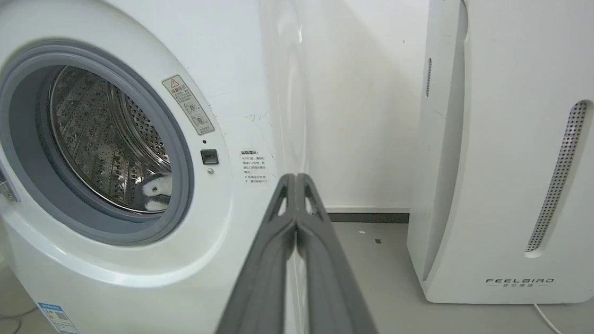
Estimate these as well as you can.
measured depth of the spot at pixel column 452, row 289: 60.5 centimeters
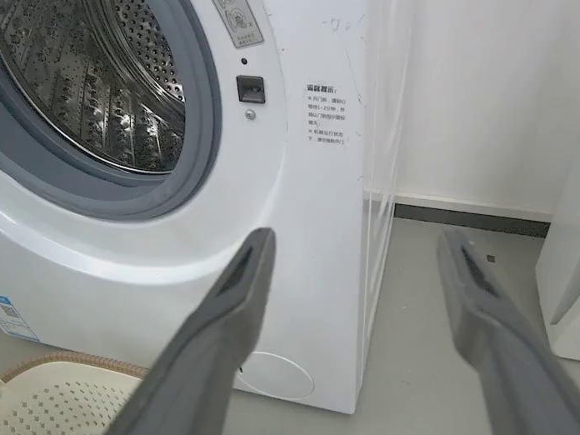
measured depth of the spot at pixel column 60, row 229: 55.2 centimeters
